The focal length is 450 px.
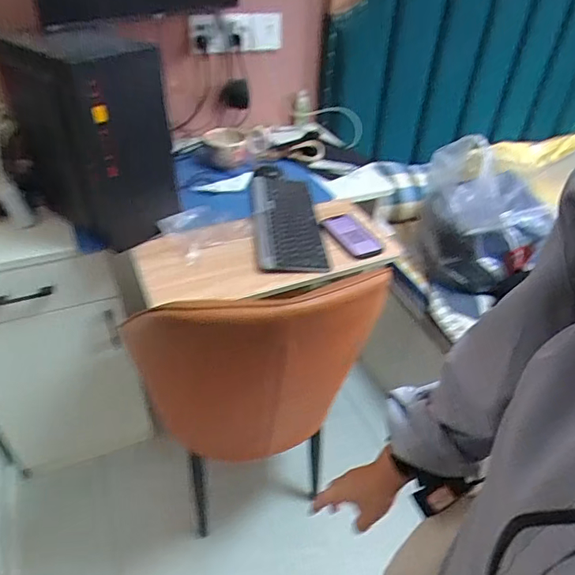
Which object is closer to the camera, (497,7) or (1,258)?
(1,258)

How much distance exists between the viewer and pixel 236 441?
917 mm

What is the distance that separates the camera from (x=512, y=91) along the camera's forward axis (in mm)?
1801

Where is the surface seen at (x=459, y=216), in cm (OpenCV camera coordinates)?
(45.7, -18.8, 120.9)

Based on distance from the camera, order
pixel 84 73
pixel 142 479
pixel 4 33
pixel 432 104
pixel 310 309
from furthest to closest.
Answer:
pixel 432 104 > pixel 142 479 > pixel 4 33 > pixel 84 73 > pixel 310 309

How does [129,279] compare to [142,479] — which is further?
[142,479]

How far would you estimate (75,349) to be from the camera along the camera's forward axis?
1.133m

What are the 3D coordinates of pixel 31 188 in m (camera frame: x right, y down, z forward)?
(-0.710, -0.275, 1.260)

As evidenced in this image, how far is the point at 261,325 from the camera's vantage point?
2.018 feet

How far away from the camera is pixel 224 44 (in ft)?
4.060

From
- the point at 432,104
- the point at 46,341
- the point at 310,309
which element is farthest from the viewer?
the point at 432,104

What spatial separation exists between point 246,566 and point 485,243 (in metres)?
1.090

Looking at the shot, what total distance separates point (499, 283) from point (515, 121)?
0.970 m

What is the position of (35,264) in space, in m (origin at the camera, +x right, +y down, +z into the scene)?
(-0.514, -0.046, 0.926)

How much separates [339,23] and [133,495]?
1559 millimetres

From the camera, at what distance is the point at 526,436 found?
258mm

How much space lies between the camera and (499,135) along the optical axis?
187.8 cm

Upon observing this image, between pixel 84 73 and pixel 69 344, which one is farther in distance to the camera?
pixel 69 344

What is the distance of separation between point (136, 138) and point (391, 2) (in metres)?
0.863

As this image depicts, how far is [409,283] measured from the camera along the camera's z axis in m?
1.350

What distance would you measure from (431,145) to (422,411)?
1.467 metres

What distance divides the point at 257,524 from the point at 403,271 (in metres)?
0.850

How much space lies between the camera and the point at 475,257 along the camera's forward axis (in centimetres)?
124.5
